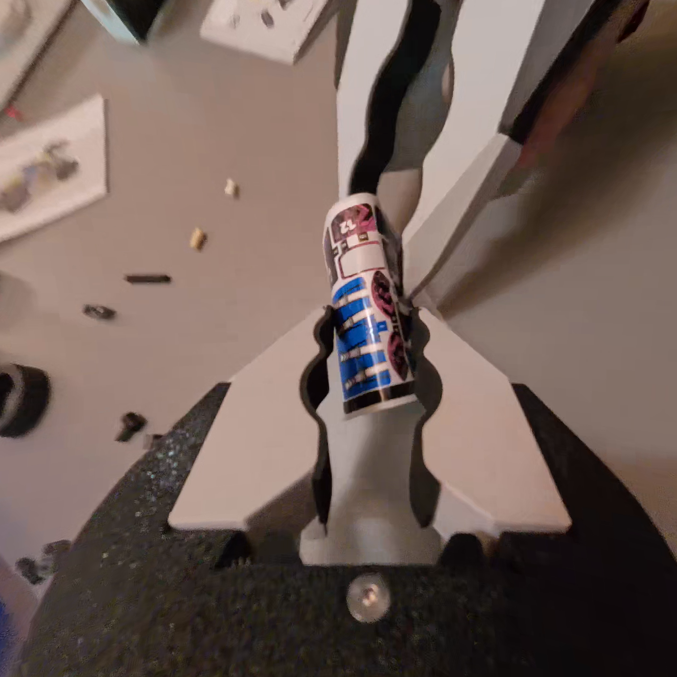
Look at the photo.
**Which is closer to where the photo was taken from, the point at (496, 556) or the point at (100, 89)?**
point at (496, 556)

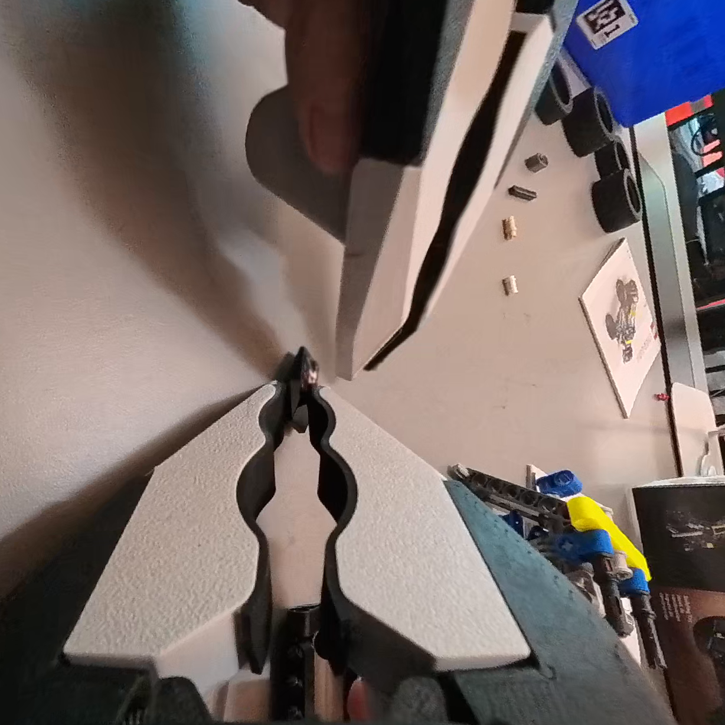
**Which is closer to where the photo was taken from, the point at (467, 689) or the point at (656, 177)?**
point at (467, 689)

